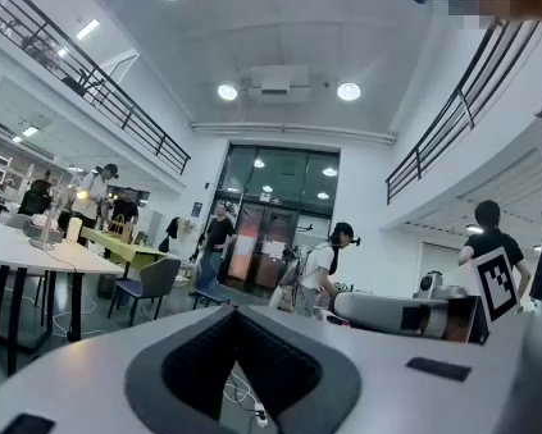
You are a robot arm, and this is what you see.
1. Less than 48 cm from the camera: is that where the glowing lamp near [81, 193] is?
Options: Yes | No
No
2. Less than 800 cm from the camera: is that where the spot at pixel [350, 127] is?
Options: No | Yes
Yes
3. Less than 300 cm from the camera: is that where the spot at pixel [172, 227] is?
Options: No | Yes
No
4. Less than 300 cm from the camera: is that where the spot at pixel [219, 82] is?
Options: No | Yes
No
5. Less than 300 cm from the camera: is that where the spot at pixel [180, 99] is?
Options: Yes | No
No
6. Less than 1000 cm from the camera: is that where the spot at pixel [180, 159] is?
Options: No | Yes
Yes
